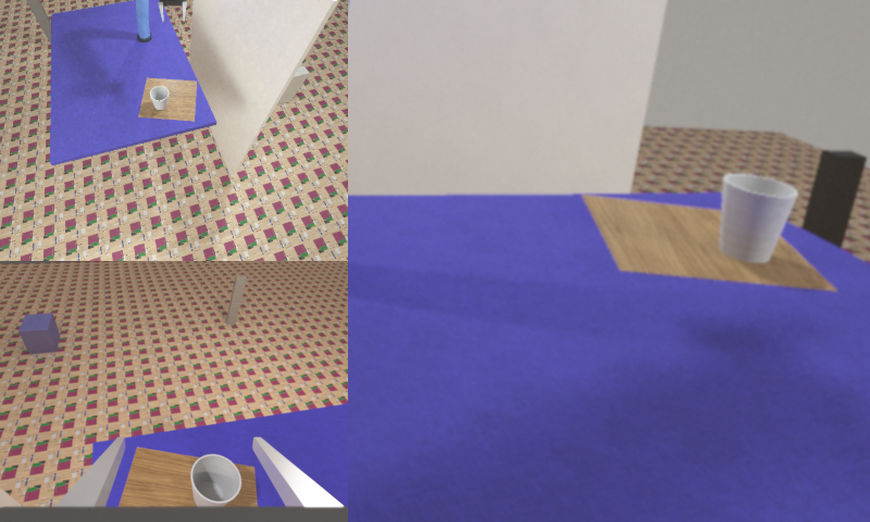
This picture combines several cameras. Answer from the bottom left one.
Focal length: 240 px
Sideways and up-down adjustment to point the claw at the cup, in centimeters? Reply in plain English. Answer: 7.9 cm to the right and 25.6 cm down to line up with the cup.
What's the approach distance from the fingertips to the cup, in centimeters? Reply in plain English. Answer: Around 29.5 cm forward.
